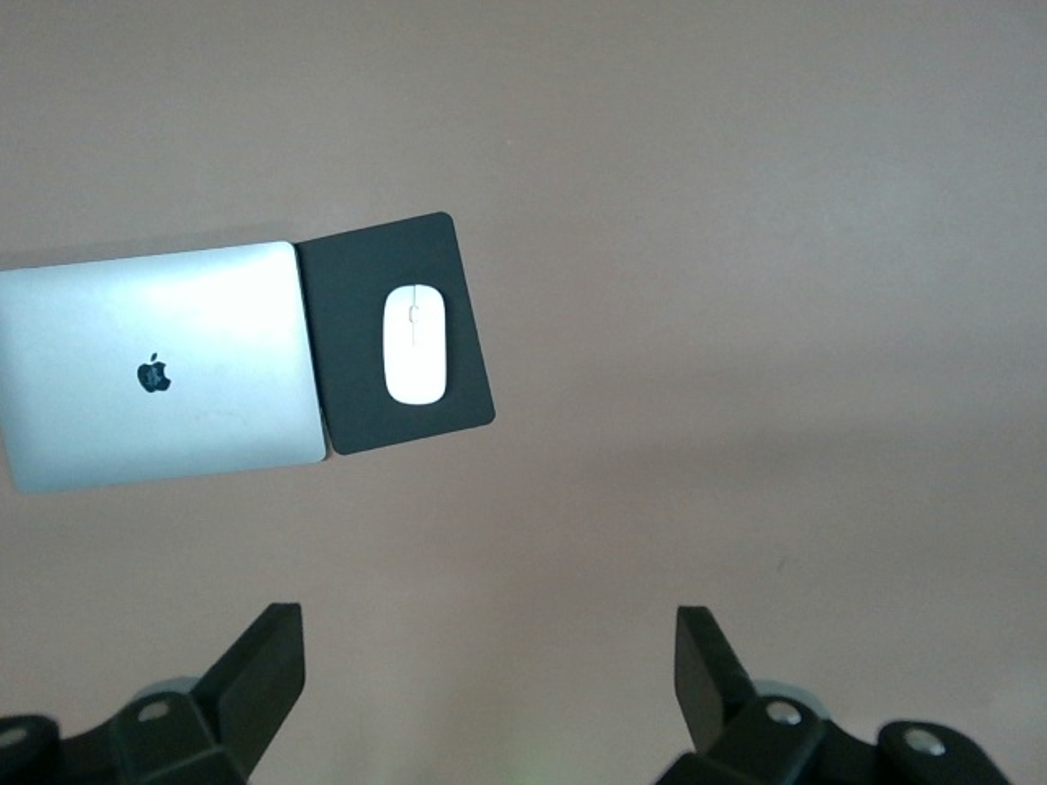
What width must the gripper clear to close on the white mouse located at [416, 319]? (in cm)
5.8
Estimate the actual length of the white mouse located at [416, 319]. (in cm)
11.3
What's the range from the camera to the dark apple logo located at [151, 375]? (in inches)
23.5
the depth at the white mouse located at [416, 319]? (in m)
0.592
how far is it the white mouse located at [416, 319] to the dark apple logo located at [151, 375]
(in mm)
258
